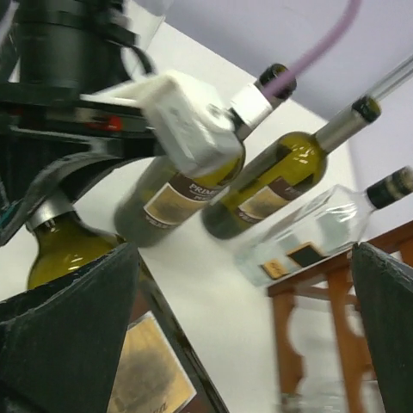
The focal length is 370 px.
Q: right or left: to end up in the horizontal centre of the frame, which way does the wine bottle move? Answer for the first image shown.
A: left
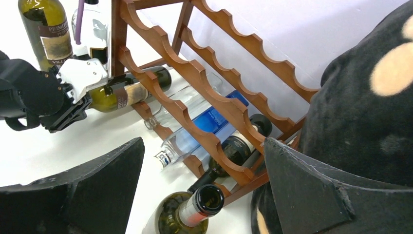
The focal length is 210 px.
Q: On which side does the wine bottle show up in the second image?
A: left
